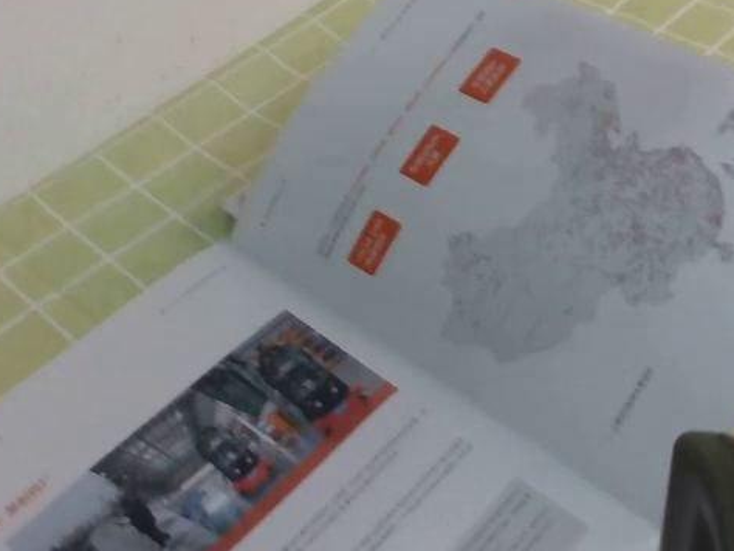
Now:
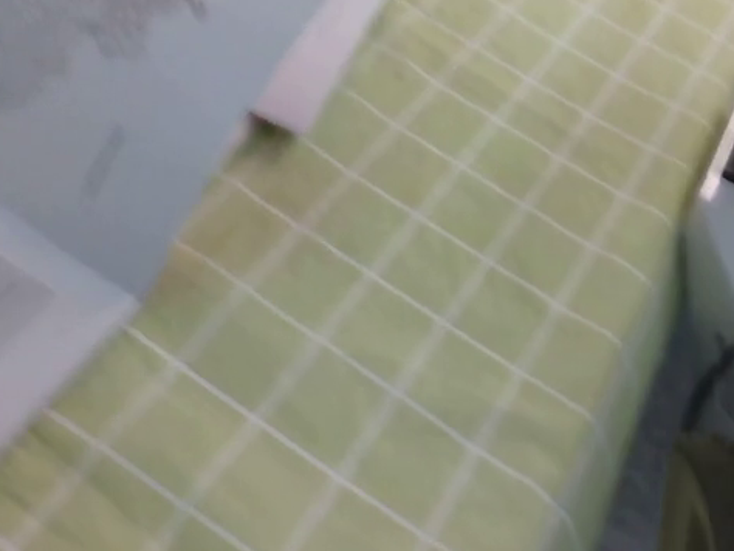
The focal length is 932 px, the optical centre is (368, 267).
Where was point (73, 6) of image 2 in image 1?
[598, 258]
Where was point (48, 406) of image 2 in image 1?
out of view
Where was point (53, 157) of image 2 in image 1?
[587, 401]
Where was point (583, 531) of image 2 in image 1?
out of view
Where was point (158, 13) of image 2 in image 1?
[683, 261]
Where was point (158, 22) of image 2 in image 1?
[684, 270]
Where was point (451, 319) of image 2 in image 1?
out of view
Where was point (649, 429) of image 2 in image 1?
out of view
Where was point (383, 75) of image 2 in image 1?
out of view
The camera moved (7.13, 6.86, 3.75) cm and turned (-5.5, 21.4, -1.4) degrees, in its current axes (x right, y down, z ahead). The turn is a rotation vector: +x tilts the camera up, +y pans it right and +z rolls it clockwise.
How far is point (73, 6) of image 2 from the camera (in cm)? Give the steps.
Match in image 1: (598, 258)
Lens distortion: small
Corrected for the turn = (598, 258) rotated by (5.5, -21.4, 1.4) degrees = (246, 170)
Shift in x = 246 - 73 = 173 px
Pixels from centre = 246 - 368 = -122 px
Depth = (focal length × move right - pixels from centre × move ahead) / shift = (932 × 7.13 - (-122) × 3.75) / 173 = (6645.16 - (-457.5)) / 173 = 7102.66 / 173 = 41.1 cm
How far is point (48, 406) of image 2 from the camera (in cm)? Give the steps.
Match in image 1: out of view, so can't triangulate
Depth ≈ 35.8 cm
